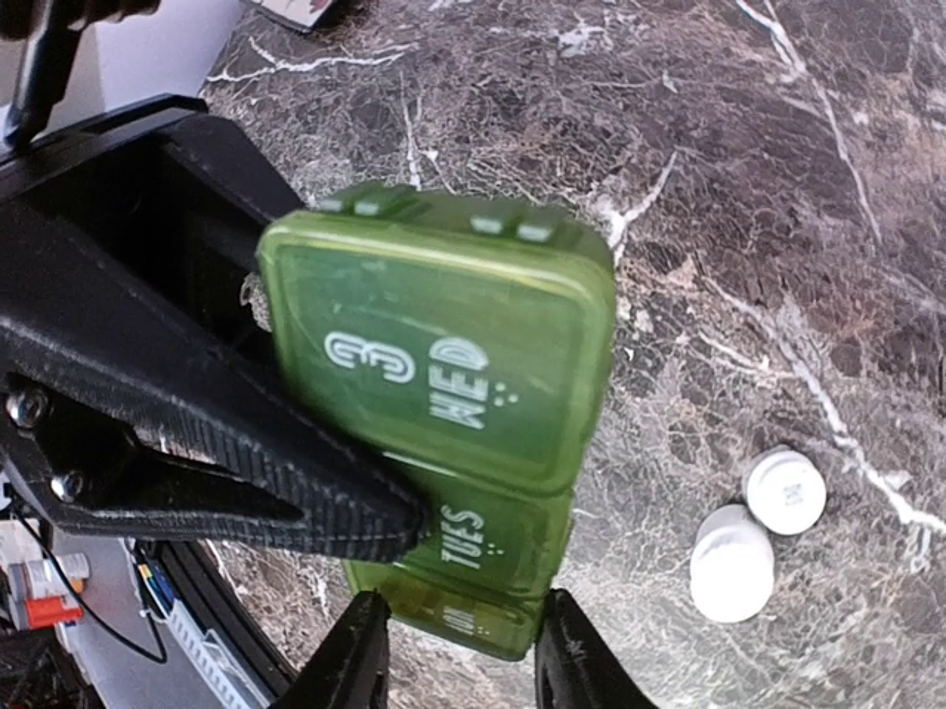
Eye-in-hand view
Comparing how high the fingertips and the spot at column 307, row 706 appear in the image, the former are higher.
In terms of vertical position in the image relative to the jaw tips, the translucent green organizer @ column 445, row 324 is further up.
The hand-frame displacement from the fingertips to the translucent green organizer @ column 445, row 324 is 2 mm left, 68 mm up and 16 mm back.
